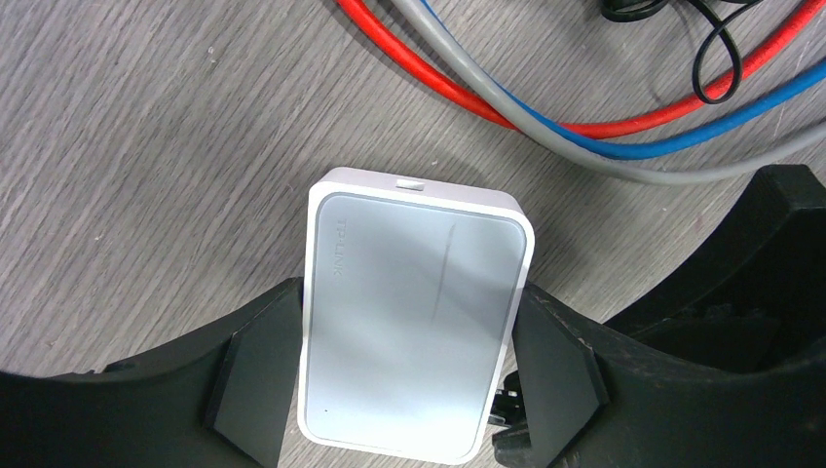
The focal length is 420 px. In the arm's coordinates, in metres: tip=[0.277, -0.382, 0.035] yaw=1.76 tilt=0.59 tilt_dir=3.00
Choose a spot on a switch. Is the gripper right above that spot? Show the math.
Switch: pixel (413, 323)
Going straight down, the gripper lands at: (403, 286)
Gap right in the image ≈ 0.001 m
Gap up in the image ≈ -0.007 m
Image right, in the arm's axes = (cos(yaw), sin(yaw)) = (cos(1.76), sin(1.76)) = (-0.188, 0.982)
Image up, in the arm's axes = (-sin(yaw), cos(yaw)) = (-0.982, -0.188)
Move = gap right × image right + gap up × image up = 0.001 × (-0.188, 0.982) + (-0.007) × (-0.982, -0.188) = (0.007, 0.002) m
New position = tip + move = (0.277, -0.382) + (0.007, 0.002) = (0.284, -0.380) m
Length of the move = √(0.007² + 0.002²) = 0.007 m
Lined up (within 0.02 m)? 0.007 < 0.02, so yes
